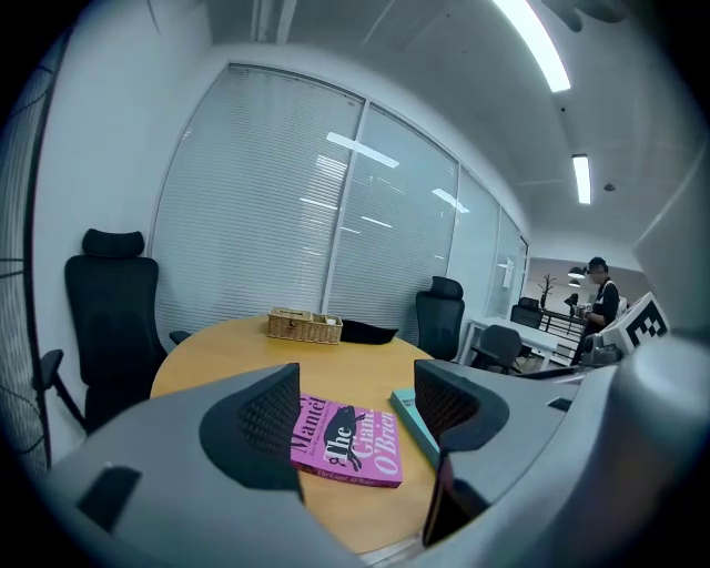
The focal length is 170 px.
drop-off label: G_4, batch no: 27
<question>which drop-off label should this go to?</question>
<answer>It should go to G_4.</answer>
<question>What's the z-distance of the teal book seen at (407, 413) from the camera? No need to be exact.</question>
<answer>323 millimeters</answer>
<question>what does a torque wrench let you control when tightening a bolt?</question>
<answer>The tightening torque applied</answer>
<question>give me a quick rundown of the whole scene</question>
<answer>It's an office-type room with a wooden-topped table in front of the gripper, holding a few items including books and a wicker basket. Black office chairs stand around it, and a glass partition with blinds runs along the back. A person in dark clothes and a cap is standing off to the right.</answer>
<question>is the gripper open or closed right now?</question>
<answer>The gripper is open, with a clear gap between its two fingers.</answer>
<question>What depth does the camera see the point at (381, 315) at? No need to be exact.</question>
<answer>1193 millimeters</answer>
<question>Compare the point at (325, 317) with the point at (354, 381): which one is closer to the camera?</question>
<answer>The point at (354, 381)</answer>
